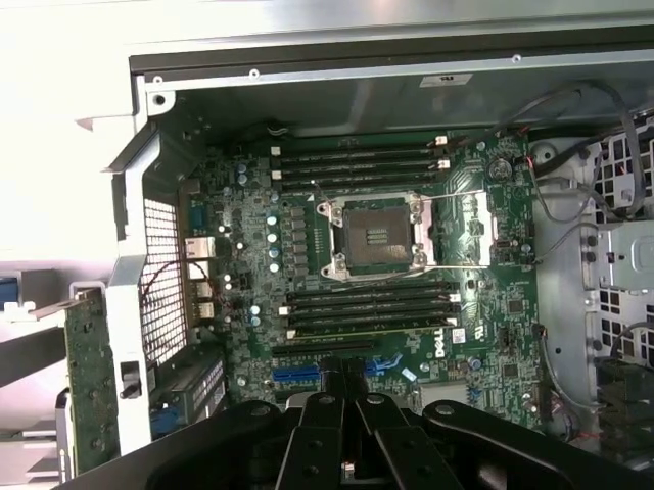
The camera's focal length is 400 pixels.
**Question:** How far off is the spot at <177, 112> from whoever took this picture? Tell me briefly.
**Answer:** It's roughly 241 mm from the lens.

**Question:** Say whether the spot at <107, 475> is located less than 42 mm from the camera that shot this.
**Answer:** No

**Question:** Check if the spot at <539, 464> is closer to camera than the spot at <584, 207>.
**Answer:** Yes

